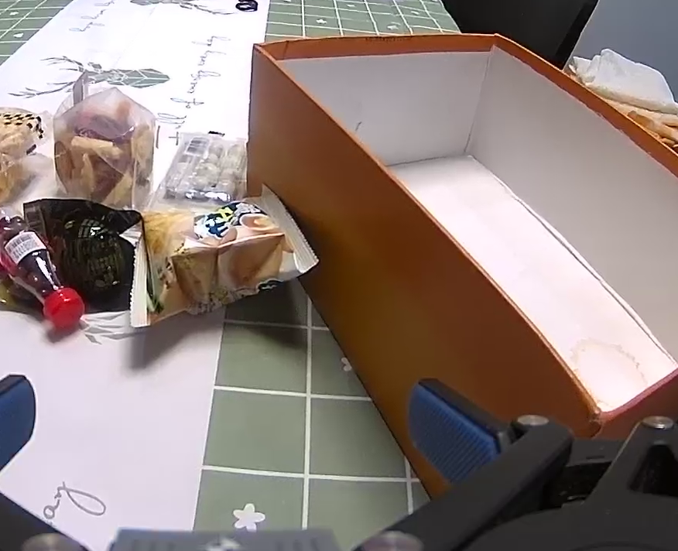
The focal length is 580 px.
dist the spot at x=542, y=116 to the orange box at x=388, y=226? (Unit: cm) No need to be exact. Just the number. 23
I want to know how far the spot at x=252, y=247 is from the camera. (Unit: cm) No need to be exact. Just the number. 30
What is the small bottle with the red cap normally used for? It is normally used for holding a liquid.
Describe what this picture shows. A robot gripper is over a table with a green checked cloth and a white runner, where an empty orange box with a white interior sits beside several packaged snacks and a small bottle of dark liquid.
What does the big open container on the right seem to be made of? It seems to be made of cardboard.
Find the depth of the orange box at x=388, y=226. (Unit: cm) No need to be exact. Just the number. 25
